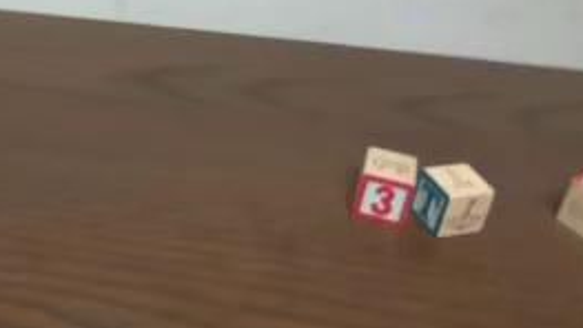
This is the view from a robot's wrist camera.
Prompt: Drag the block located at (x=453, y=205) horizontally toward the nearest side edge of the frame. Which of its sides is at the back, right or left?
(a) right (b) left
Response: (b)

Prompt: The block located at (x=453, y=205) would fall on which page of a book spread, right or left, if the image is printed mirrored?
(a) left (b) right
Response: (a)

